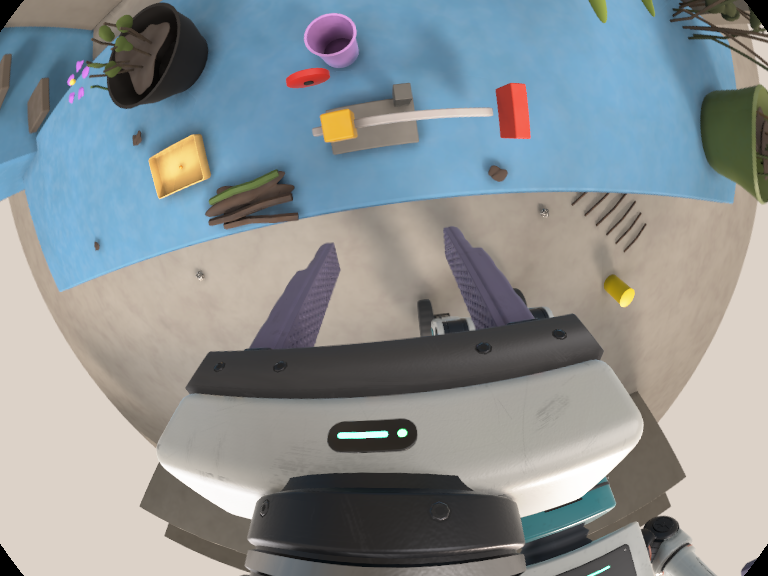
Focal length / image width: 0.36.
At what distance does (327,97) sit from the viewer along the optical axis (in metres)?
0.482

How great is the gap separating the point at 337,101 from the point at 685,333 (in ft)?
9.686

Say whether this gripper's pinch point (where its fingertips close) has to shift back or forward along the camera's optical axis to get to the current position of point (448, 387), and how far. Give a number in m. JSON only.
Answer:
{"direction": "back", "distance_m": 0.143}

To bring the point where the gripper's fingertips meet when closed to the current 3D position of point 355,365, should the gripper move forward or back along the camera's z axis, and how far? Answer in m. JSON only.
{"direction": "back", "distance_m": 0.133}

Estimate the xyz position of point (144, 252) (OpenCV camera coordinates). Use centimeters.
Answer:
(-77.7, -11.5, 66.2)

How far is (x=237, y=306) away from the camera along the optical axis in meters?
1.264

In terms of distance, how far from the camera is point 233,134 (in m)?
0.513

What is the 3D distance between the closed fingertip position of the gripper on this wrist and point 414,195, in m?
0.427

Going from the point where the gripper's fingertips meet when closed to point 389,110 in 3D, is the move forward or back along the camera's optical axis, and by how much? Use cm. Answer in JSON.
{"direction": "forward", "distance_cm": 27.1}

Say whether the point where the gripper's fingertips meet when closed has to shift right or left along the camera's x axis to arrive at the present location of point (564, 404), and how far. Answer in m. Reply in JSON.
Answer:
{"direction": "right", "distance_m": 0.035}

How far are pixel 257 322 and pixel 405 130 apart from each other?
1.172 metres

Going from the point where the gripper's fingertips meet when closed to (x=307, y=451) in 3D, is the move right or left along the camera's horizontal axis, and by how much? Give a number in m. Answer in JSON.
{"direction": "left", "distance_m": 0.021}

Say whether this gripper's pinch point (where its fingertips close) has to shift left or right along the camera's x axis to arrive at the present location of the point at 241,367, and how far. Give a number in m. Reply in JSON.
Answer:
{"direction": "left", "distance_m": 0.050}

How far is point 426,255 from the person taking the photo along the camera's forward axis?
1.114m

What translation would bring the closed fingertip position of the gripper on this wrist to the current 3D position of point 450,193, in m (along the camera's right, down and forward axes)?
(0.144, -0.182, 0.380)

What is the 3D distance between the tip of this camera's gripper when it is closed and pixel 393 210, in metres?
0.860

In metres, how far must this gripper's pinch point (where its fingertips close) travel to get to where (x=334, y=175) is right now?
0.439

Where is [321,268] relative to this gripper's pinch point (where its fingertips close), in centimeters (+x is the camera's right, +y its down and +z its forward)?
(-4.3, 1.7, -3.9)

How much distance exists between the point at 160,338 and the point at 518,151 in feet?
6.940

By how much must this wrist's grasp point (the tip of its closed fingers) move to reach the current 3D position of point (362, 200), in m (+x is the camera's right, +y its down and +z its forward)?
(-0.053, -0.166, 0.392)
